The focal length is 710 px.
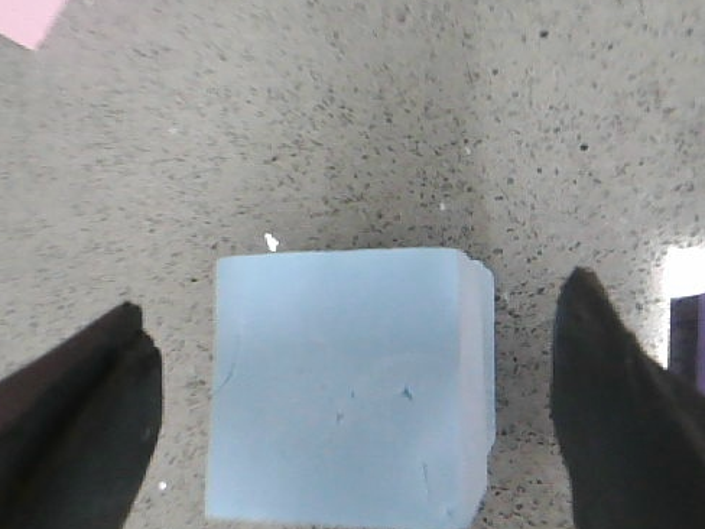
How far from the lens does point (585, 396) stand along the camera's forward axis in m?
0.10

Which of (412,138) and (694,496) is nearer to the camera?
(694,496)

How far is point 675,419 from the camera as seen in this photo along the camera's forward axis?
81 millimetres

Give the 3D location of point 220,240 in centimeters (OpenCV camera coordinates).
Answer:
(-5.5, -1.0, 29.7)

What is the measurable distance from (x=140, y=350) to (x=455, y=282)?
0.07 metres

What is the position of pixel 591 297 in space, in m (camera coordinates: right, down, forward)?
(0.036, 0.005, 0.107)

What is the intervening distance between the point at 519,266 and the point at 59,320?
7.71 inches

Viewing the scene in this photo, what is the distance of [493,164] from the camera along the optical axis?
26.8 cm

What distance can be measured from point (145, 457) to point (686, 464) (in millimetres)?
72

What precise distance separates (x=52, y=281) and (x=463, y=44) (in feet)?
0.67

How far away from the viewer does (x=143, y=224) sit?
30.7 centimetres

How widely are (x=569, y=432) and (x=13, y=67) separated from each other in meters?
0.32

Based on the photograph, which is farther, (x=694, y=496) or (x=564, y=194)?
(x=564, y=194)

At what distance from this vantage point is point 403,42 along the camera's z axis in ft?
0.93

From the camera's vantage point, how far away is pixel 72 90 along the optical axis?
32.3cm

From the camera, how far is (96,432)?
0.09m

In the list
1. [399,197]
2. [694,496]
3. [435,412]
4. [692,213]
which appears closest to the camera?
[694,496]

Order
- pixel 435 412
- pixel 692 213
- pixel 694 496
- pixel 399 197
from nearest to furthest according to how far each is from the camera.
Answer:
pixel 694 496 < pixel 435 412 < pixel 692 213 < pixel 399 197

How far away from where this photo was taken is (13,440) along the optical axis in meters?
0.08

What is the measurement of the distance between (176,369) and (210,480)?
140mm

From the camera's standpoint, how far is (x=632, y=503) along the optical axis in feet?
0.29

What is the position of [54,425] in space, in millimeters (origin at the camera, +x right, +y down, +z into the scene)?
(-33, 18, 83)

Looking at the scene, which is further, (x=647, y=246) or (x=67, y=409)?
(x=647, y=246)
